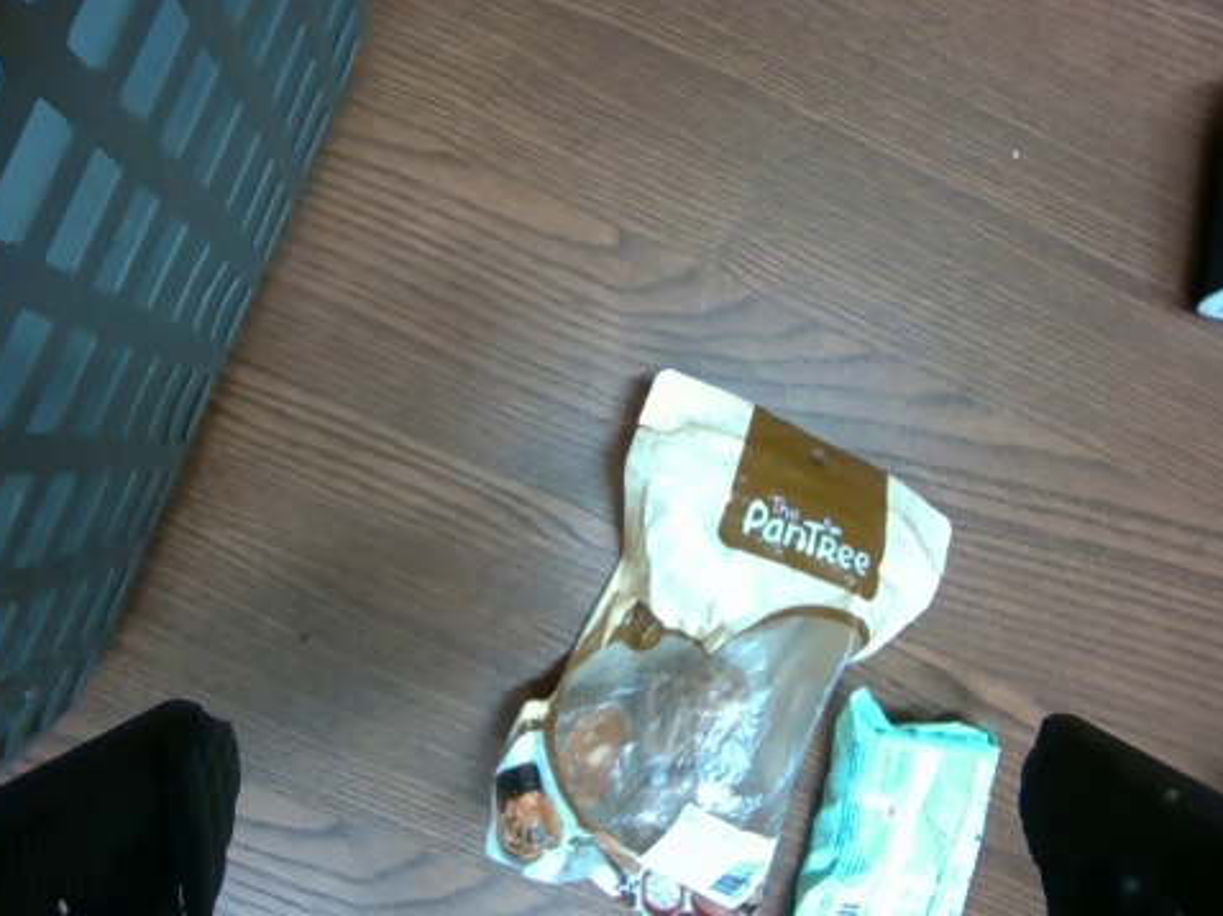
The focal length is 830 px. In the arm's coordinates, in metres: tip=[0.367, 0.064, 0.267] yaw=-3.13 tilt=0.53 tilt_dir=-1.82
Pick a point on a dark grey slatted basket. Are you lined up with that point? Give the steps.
Dark grey slatted basket: pixel (52, 190)
Spot straight below the gripper: (527, 566)
Offset right in the image ≈ -0.105 m
Offset up in the image ≈ 0.090 m
Image right, in the arm's axes = (cos(yaw), sin(yaw)) = (cos(-3.13), sin(-3.13)) = (-1.000, -0.012)
Image up, in the arm's axes = (-sin(yaw), cos(yaw)) = (0.012, -1.000)
Move = offset right × image right + offset up × image up = -0.105 × (-1.000, -0.012) + 0.090 × (0.012, -1.000) = (0.106, -0.089) m
Target = tip + move = (0.367, 0.064) + (0.106, -0.089) = (0.473, -0.025) m
Distance to move = √(0.106² + (-0.089)²) = 0.138 m
Lined up (within 0.02 m)? 0.138 ≥ 0.02, so no
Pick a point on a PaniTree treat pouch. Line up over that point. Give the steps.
PaniTree treat pouch: pixel (781, 561)
Spot straight below the gripper: (527, 566)
Offset right in the image ≈ 0.099 m
Offset up in the image ≈ 0.006 m
Image right, in the arm's axes = (cos(yaw), sin(yaw)) = (cos(-3.13), sin(-3.13)) = (-1.000, -0.012)
Image up, in the arm's axes = (-sin(yaw), cos(yaw)) = (0.012, -1.000)
Move = offset right × image right + offset up × image up = 0.099 × (-1.000, -0.012) + 0.006 × (0.012, -1.000) = (-0.099, -0.007) m
Target = tip + move = (0.367, 0.064) + (-0.099, -0.007) = (0.268, 0.057) m
Distance to move = √((-0.099)² + (-0.007)²) = 0.099 m
Lined up before moving (within 0.02 m)? 0.099 ≥ 0.02, so no
